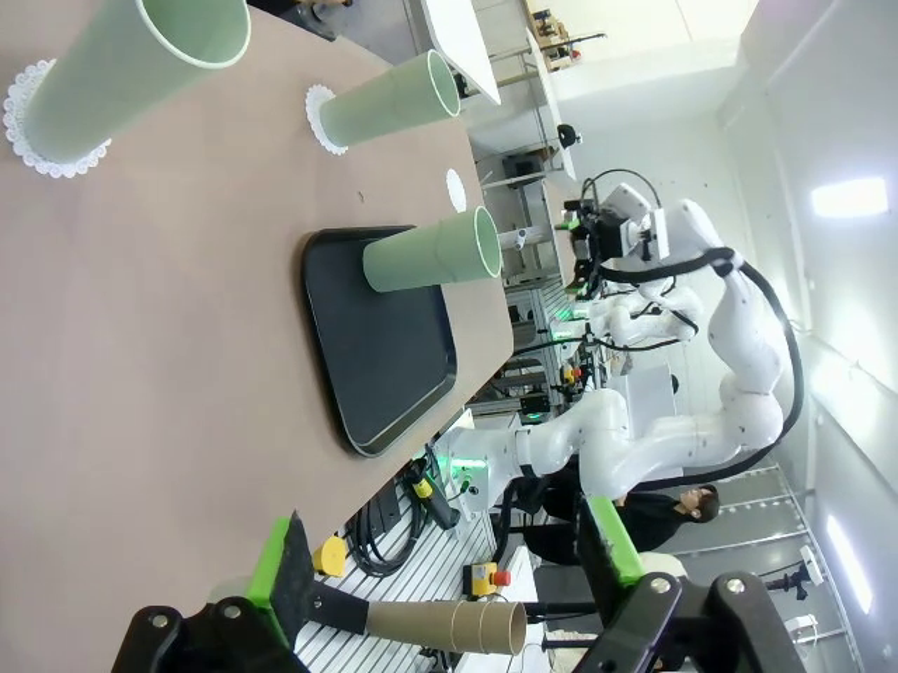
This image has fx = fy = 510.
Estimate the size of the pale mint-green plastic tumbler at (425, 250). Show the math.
Real span ≈ 16.8 cm
Endpoints: (363, 259), (497, 240)
Span in pixels = √((497 − 363)² + (259 − 240)²) = 135 px
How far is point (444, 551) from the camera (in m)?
1.02
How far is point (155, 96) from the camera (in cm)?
22.2
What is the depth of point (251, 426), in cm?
41.8
